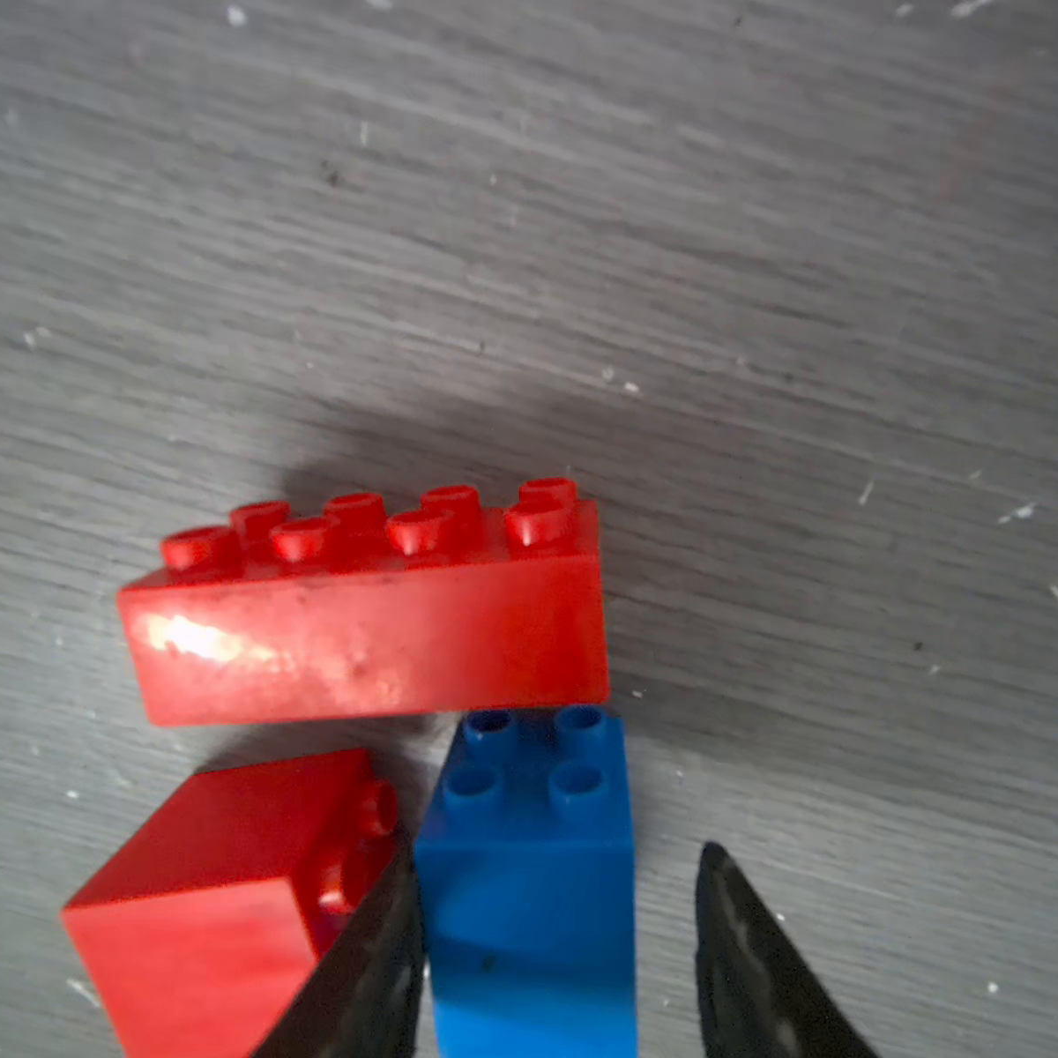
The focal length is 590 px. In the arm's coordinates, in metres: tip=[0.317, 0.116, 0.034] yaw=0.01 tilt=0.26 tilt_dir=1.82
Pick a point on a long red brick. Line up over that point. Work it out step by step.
Long red brick: pixel (369, 631)
Going straight down, the gripper lands at: (575, 872)
Error right in the picture ~ -0.028 m
Error up in the picture ~ 0.040 m
Picture right, in the arm's axes = (cos(yaw), sin(yaw)) = (cos(0.01), sin(0.01)) = (1.000, 0.010)
Picture up, in the arm's axes = (-sin(yaw), cos(yaw)) = (-0.010, 1.000)
Move = error right * picture right + error up * picture up = -0.028 * (1.000, 0.010) + 0.040 * (-0.010, 1.000) = (-0.028, 0.040) m
Target = tip + move = (0.317, 0.116) + (-0.028, 0.040) = (0.289, 0.156) m
Distance to move = sqrt((-0.028)**2 + 0.040**2) = 0.049 m
Lined up to begin with (within 0.02 m)? 0.049 >= 0.02, so no
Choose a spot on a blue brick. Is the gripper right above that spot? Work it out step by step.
Blue brick: pixel (530, 917)
Going straight down, the gripper lands at: (575, 872)
Error right in the picture ~ -0.005 m
Error up in the picture ~ 0.007 m, after correcting for the viewing angle (in raw pixels, the point is below the landing spot)
Picture right, in the arm's axes = (cos(yaw), sin(yaw)) = (cos(0.01), sin(0.01)) = (1.000, 0.010)
Picture up, in the arm's axes = (-sin(yaw), cos(yaw)) = (-0.010, 1.000)
Move = error right * picture right + error up * picture up = -0.005 * (1.000, 0.010) + 0.007 * (-0.010, 1.000) = (-0.005, 0.007) m
Target = tip + move = (0.317, 0.116) + (-0.005, 0.007) = (0.312, 0.123) m
Distance to move = sqrt((-0.005)**2 + 0.007**2) = 0.009 m
Lined up (within 0.02 m)? 0.009 < 0.02, so yes
